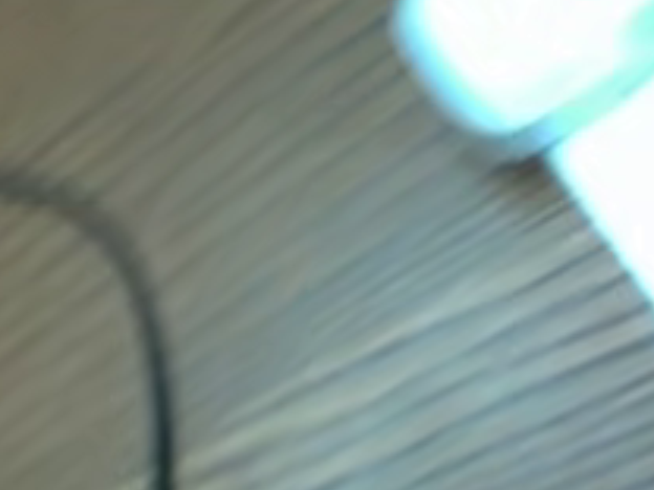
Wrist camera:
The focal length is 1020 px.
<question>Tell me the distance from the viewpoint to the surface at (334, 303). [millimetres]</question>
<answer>309</answer>
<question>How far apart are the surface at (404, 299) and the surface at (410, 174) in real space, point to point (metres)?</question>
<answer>0.038</answer>
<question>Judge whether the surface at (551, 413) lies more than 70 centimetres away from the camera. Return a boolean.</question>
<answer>false</answer>
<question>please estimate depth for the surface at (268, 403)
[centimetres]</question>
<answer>30.6</answer>
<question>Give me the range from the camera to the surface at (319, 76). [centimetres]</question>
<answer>32.8</answer>
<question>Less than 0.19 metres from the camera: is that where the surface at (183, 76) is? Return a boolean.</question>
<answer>false</answer>
